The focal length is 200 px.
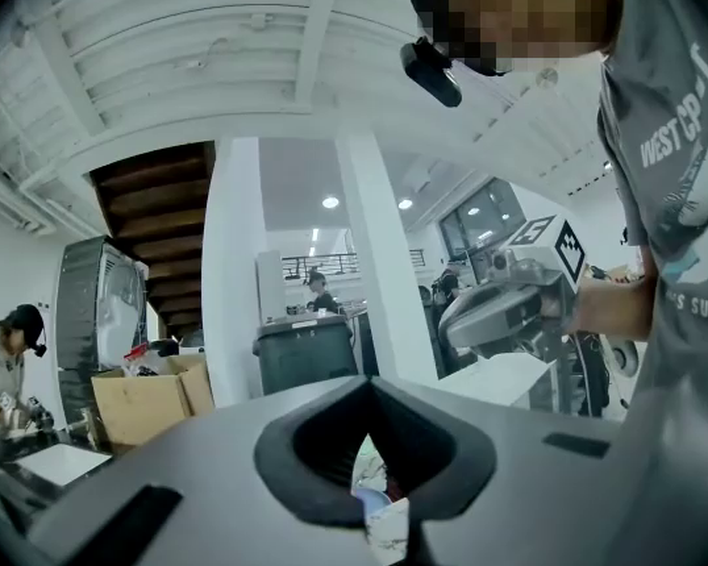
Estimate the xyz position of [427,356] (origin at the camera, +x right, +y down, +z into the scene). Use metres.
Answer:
(0.349, 0.354, 0.889)

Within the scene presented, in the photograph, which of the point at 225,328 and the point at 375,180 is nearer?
the point at 225,328

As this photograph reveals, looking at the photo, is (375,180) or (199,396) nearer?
(199,396)

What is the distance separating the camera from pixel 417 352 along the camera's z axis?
2.892ft

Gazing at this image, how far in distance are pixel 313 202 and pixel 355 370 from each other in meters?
3.71

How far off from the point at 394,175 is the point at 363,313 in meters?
3.45

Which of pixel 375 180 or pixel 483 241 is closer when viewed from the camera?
pixel 375 180

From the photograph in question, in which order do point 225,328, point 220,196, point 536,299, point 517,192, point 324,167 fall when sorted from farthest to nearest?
1. point 517,192
2. point 324,167
3. point 220,196
4. point 225,328
5. point 536,299

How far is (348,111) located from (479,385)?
2.00 meters

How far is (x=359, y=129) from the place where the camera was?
1.19 m

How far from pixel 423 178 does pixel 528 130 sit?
2609 millimetres

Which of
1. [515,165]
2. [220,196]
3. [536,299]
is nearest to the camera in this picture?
[536,299]

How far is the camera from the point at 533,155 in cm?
194.2

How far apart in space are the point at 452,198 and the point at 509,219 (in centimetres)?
171.4

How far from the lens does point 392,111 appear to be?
4.649 feet

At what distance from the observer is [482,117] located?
1.45 meters

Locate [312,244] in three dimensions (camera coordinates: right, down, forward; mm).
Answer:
(-993, -927, 4669)

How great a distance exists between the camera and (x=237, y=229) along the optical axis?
4.569 ft

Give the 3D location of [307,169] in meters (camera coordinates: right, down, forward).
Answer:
(-0.812, -1.936, 3.096)

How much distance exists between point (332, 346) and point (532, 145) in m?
3.39

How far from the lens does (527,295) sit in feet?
0.48

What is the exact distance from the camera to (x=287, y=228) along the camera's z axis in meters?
4.46

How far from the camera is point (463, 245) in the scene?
526.7cm
